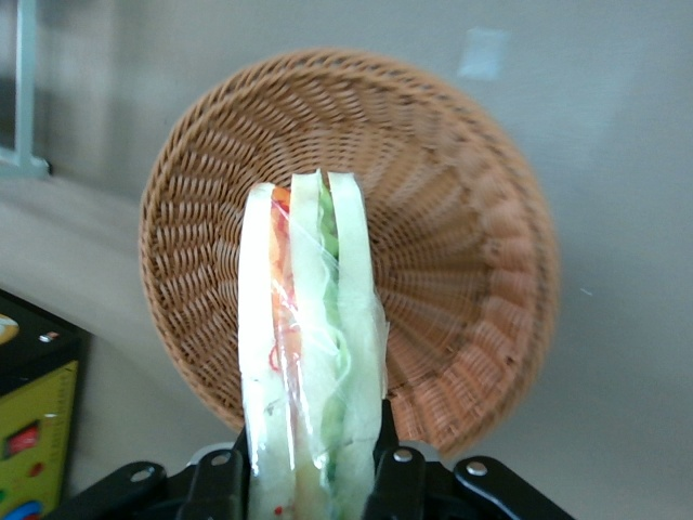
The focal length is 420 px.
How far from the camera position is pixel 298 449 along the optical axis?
0.11m

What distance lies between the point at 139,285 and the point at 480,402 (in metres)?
0.32

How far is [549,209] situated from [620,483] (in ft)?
0.72

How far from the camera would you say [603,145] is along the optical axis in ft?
0.89

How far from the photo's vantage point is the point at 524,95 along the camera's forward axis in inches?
10.91

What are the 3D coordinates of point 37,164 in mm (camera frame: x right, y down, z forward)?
(-286, -94, 382)

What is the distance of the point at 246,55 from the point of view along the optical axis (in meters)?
0.32

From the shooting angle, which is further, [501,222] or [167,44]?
[167,44]

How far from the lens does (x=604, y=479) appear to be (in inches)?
12.70

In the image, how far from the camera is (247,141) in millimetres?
309

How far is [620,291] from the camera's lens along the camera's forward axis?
11.39 inches

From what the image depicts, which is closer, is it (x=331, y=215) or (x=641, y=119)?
(x=331, y=215)

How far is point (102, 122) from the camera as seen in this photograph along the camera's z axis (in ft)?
1.20

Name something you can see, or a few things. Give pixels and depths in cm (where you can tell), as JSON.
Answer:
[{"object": "basket", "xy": [466, 282], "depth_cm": 30.2}, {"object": "clear-wrapped triangular wedge sandwich", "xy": [309, 359]}]

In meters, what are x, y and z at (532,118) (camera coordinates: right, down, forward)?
(0.122, -0.099, 0.279)

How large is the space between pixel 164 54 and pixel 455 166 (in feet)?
0.82

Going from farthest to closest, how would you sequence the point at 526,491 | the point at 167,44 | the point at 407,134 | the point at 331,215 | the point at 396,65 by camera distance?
1. the point at 167,44
2. the point at 407,134
3. the point at 396,65
4. the point at 331,215
5. the point at 526,491

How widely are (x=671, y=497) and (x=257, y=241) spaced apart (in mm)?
365
